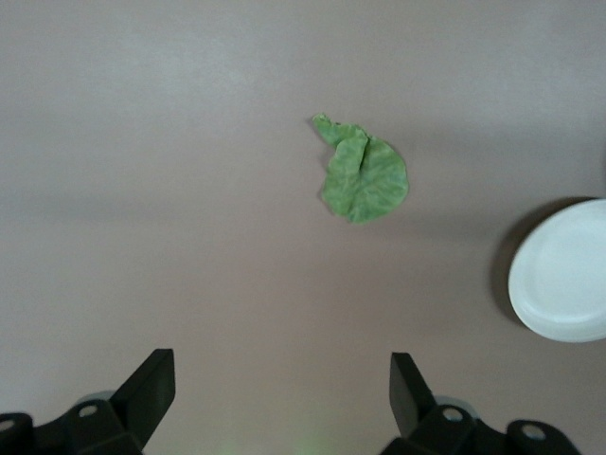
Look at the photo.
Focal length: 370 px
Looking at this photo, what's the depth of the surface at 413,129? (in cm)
Close to 43.8 centimetres.
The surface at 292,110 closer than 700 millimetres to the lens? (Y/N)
Y
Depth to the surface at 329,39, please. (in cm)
Around 41.0 centimetres.
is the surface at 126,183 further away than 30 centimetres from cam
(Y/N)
Y
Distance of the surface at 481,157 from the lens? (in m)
About 0.445 metres from the camera.
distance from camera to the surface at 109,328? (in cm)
55.0 centimetres from the camera.
